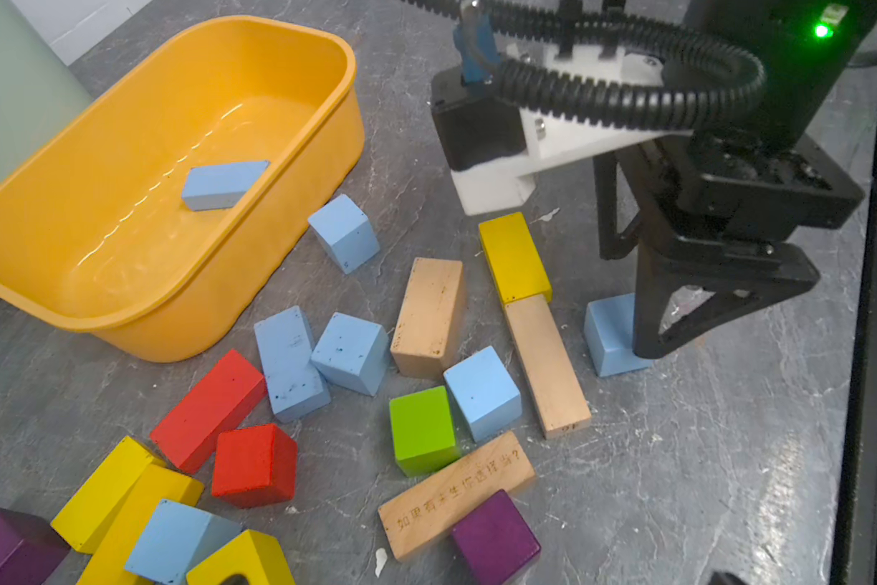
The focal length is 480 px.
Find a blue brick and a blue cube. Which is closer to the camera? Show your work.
Blue brick: pixel (299, 393), depth ≈ 26.5 cm
Blue cube: pixel (342, 226), depth ≈ 30.2 cm
Compare the depths: 26.5 < 30.2
Answer: blue brick
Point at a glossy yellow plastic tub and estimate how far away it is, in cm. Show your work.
Position in the image: (84, 241)
Edge pixels: (89, 107), (283, 257)
Size in pixels = sqrt((283 - 89)^2 + (257 - 107)^2) = 245 px
True size ≈ 16.9 cm
Depth = focal length * true size / size in pixels = 480 * 16.9 / 245 = 33.1 cm
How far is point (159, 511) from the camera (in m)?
0.23
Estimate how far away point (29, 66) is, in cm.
31.9
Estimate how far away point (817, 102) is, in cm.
16.4
